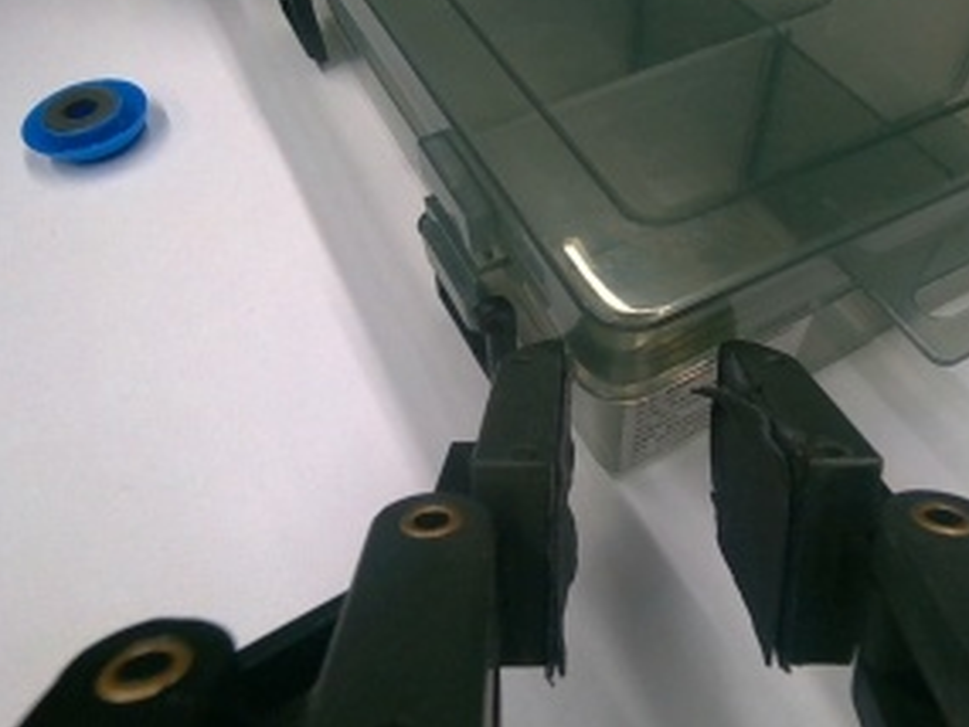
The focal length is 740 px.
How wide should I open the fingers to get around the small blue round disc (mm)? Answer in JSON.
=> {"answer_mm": 29}
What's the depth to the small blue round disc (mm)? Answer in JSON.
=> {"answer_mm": 177}
